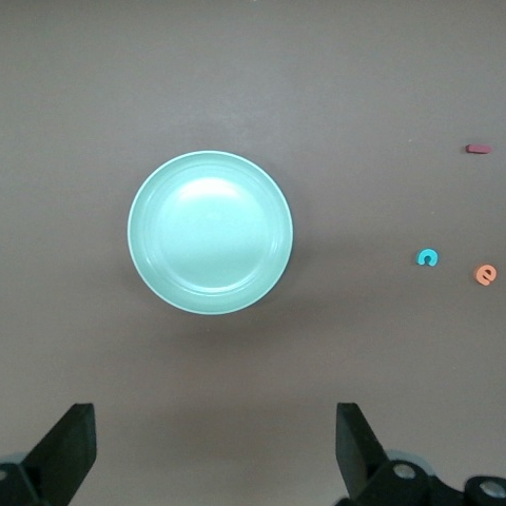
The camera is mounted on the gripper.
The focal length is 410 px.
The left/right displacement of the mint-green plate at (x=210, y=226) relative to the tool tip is 3 cm to the left.
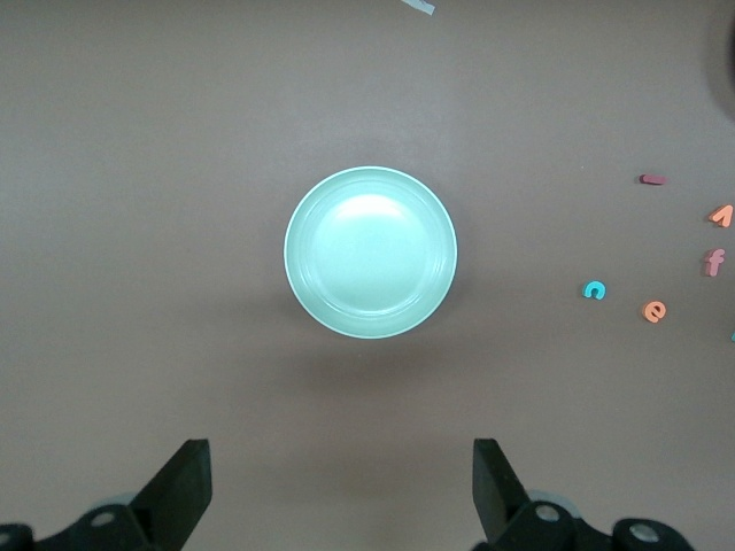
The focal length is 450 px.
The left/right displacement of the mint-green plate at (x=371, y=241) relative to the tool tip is 1 cm to the right.
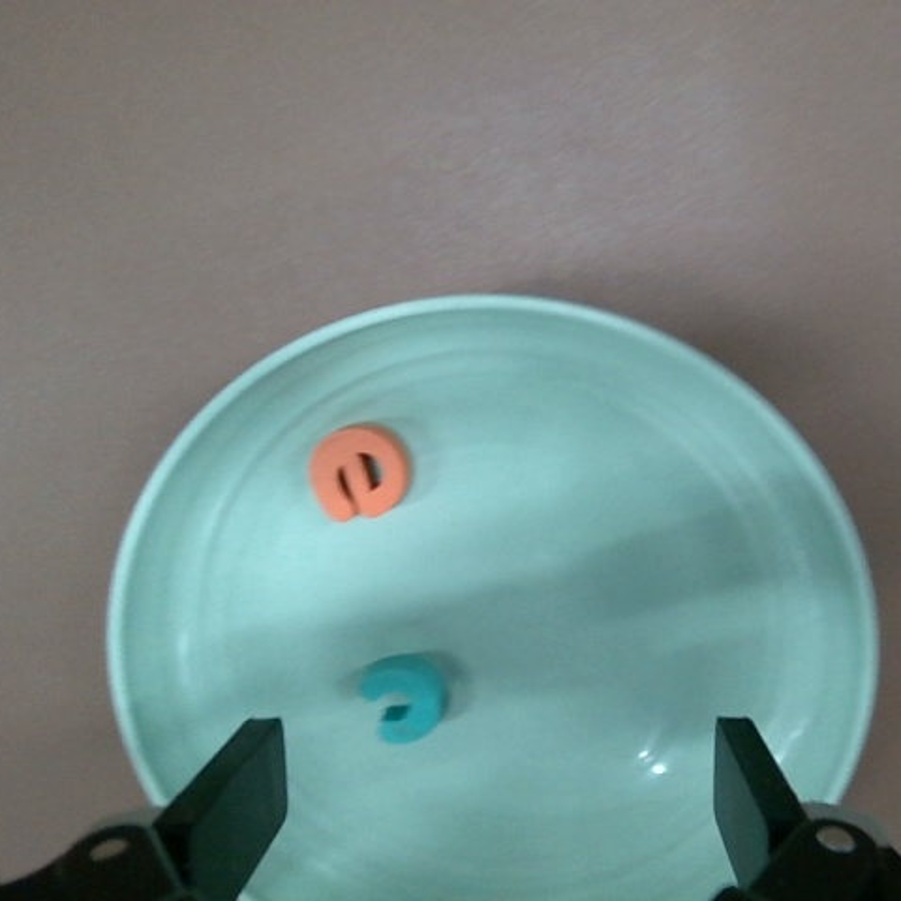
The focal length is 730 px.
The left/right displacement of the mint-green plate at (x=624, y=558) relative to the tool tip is 3 cm to the right.
